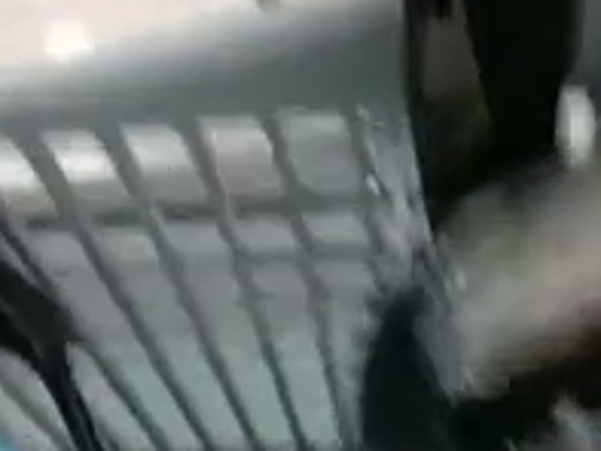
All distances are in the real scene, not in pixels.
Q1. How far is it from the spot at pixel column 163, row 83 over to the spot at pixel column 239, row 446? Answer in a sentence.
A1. The vector from the spot at pixel column 163, row 83 to the spot at pixel column 239, row 446 has a length of 12.9 centimeters.

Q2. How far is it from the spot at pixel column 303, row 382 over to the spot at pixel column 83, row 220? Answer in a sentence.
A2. The vector from the spot at pixel column 303, row 382 to the spot at pixel column 83, row 220 has a length of 7.0 centimeters.

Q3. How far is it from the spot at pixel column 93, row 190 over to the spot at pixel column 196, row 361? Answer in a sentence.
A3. The vector from the spot at pixel column 93, row 190 to the spot at pixel column 196, row 361 has a length of 5.9 centimeters.

